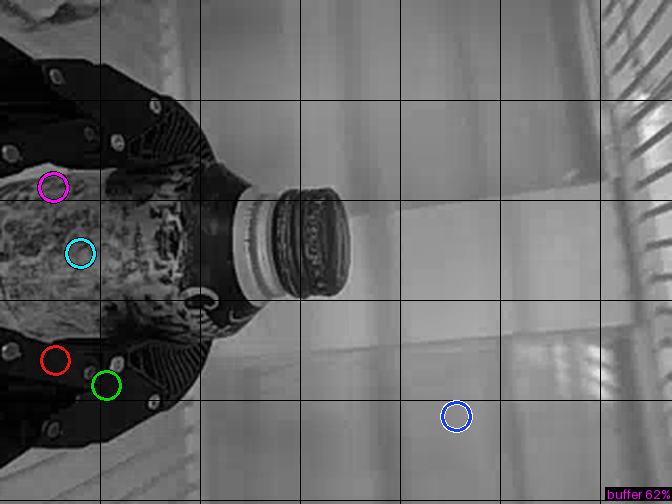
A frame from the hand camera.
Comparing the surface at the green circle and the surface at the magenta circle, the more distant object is the surface at the magenta circle.
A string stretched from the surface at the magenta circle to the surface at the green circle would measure 8.4 centimeters.
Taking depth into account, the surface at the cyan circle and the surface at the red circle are 5.7 centimeters apart.
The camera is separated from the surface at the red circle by 11.1 centimeters.
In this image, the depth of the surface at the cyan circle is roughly 15.8 centimeters.
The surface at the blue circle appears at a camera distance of 28.4 centimeters.
